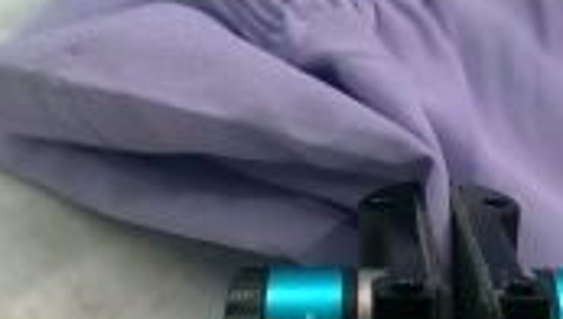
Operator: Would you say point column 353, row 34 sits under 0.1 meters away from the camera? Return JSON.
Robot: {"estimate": false}
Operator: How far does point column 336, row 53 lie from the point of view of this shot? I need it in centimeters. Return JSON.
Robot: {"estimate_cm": 11.9}
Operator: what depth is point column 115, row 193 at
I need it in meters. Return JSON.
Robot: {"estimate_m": 0.129}
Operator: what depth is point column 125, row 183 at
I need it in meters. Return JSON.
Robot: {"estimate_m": 0.126}
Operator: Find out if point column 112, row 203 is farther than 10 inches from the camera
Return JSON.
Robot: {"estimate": false}
